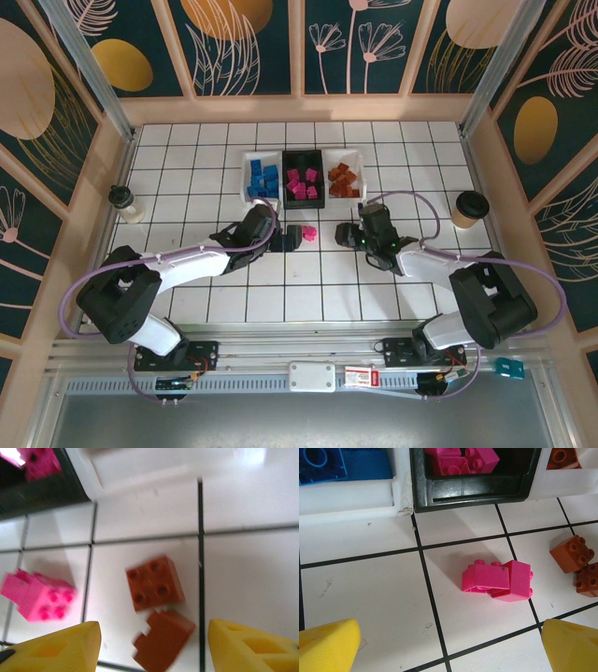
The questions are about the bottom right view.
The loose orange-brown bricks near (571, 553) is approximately 3.6 cm in width.
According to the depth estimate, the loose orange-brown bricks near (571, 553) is 20.0 cm from the camera.
